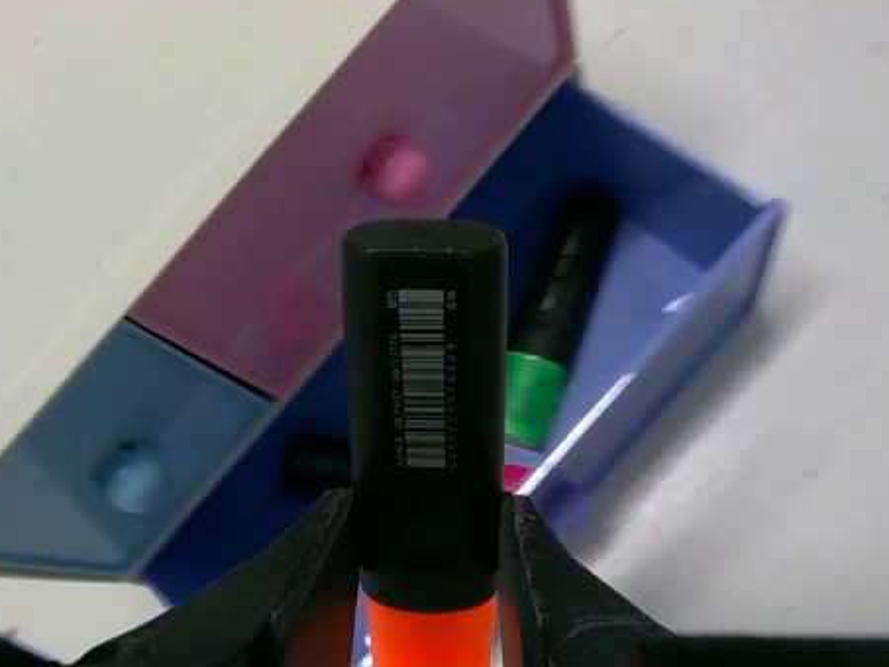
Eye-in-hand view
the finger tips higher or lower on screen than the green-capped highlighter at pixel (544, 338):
lower
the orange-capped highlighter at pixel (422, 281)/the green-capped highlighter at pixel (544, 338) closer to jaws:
the orange-capped highlighter
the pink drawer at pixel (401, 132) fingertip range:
12 cm
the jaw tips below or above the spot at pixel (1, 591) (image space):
above
